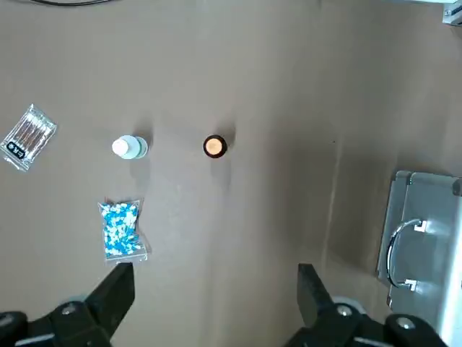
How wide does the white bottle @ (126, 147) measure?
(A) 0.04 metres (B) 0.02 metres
(A)
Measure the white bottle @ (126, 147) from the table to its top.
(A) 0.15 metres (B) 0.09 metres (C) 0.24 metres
(B)
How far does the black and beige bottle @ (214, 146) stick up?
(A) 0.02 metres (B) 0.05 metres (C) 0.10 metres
(C)
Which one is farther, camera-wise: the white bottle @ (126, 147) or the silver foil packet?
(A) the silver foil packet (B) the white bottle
(A)
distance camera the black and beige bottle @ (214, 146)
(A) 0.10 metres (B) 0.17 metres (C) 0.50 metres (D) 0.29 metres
(C)
